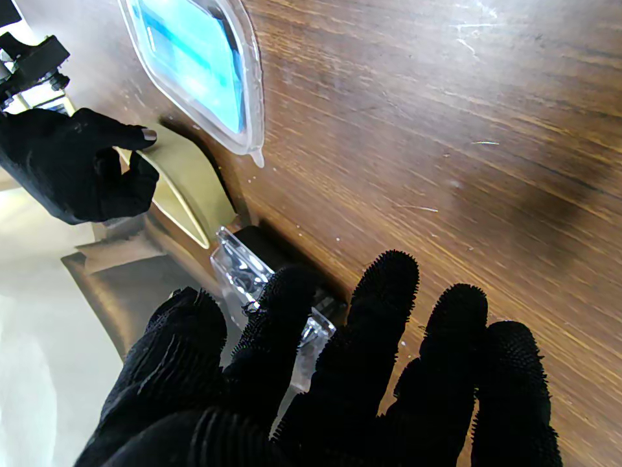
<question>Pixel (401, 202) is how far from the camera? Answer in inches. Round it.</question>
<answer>It's 7 inches away.</answer>
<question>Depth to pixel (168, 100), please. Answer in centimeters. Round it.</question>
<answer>It's 35 centimeters away.</answer>
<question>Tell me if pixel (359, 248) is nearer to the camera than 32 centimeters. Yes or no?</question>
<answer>Yes.</answer>
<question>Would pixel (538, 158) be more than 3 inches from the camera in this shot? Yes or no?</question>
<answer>Yes.</answer>
